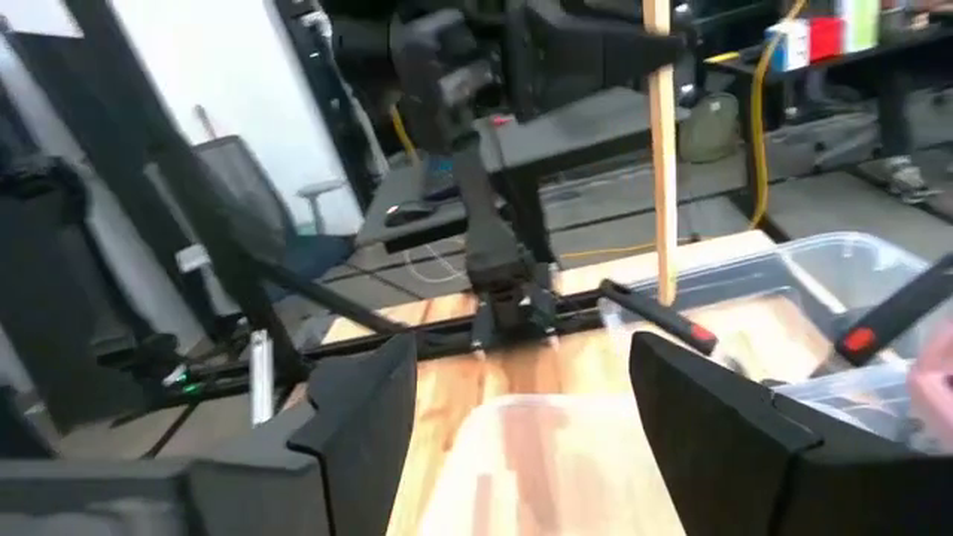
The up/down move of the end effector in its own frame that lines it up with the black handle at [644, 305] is 14 cm down.
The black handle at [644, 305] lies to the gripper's right.
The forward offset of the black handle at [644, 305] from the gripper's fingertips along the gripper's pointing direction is 32 cm.
